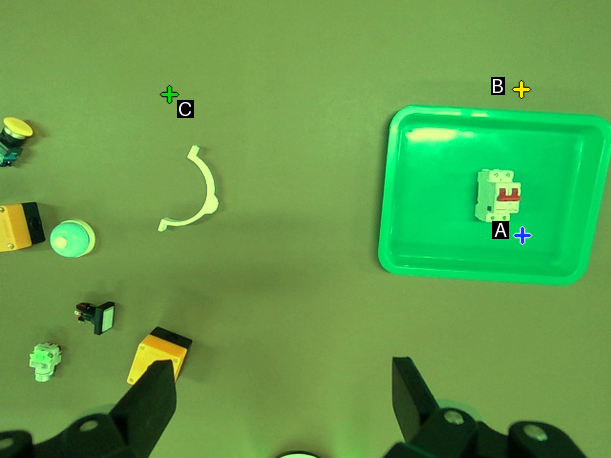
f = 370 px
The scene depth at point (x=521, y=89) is 56.4 cm.
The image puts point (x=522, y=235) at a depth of 60.4 cm.
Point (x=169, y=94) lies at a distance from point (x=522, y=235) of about 61.7 cm.
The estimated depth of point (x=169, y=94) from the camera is 58.7 cm.
